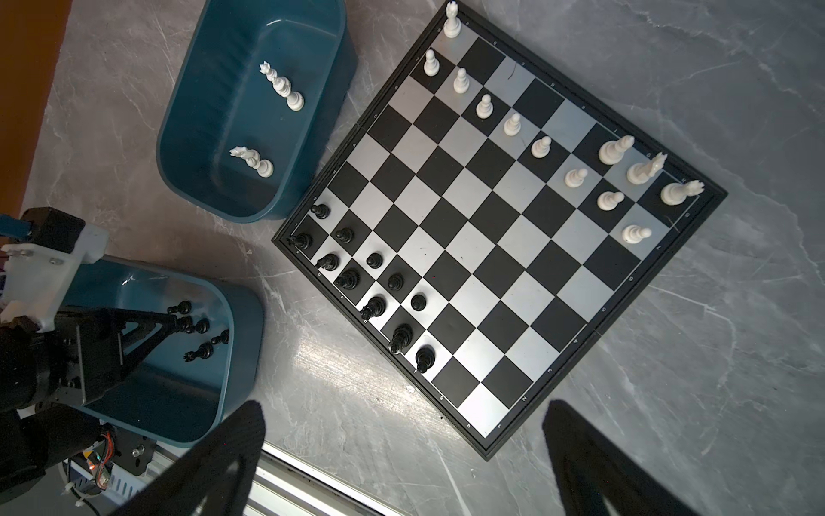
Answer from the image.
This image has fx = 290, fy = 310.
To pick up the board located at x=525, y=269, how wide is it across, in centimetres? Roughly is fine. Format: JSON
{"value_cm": 31}

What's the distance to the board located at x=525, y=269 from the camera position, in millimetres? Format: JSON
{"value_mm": 282}

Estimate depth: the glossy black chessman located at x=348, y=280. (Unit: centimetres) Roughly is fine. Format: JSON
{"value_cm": 30}

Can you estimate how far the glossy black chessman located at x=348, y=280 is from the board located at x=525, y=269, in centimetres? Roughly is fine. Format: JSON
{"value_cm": 18}

